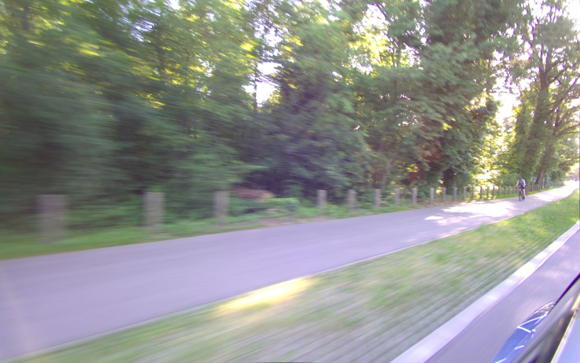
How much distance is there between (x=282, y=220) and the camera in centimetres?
868

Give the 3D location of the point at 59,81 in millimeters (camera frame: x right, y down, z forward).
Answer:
(-3742, -1530, 4955)

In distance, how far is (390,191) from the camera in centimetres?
1445

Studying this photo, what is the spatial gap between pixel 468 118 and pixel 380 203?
8733mm

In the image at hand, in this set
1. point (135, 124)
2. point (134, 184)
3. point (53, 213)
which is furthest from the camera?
point (134, 184)

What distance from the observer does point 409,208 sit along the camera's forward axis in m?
13.1

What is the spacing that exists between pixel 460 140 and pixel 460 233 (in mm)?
10633

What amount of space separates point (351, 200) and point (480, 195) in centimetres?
1486

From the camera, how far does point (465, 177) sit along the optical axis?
21.2 meters

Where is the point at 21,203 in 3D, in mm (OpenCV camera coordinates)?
(-5397, 493, 6125)

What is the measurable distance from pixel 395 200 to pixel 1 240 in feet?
42.5

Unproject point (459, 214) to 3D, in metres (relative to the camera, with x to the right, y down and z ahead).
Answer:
(6.67, 1.37, 11.56)

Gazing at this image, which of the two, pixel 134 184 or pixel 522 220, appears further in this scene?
pixel 522 220

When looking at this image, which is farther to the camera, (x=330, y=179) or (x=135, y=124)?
(x=330, y=179)

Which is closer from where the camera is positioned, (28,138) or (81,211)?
(28,138)

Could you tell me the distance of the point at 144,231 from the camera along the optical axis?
6573mm

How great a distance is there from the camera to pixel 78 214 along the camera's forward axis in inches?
264

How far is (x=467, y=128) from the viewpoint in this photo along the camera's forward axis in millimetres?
17017

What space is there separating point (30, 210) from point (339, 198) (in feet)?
32.7

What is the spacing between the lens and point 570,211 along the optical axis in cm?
1365

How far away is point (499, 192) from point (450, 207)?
51.9 feet

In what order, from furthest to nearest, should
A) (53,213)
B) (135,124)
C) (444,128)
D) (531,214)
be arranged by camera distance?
(444,128), (531,214), (135,124), (53,213)

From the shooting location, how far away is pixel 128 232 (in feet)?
20.5
